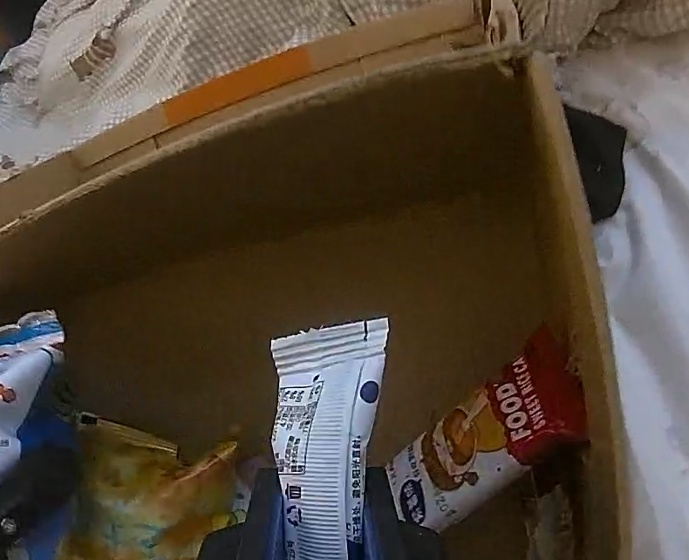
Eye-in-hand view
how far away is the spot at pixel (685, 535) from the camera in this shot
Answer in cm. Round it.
16 centimeters

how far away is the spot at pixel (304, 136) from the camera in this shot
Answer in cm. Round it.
14 centimeters

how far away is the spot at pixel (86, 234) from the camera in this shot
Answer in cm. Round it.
18 centimeters

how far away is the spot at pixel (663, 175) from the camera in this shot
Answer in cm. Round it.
24 centimeters

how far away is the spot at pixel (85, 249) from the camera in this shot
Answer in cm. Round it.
20 centimeters

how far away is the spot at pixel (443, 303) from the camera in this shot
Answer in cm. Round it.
21 centimeters

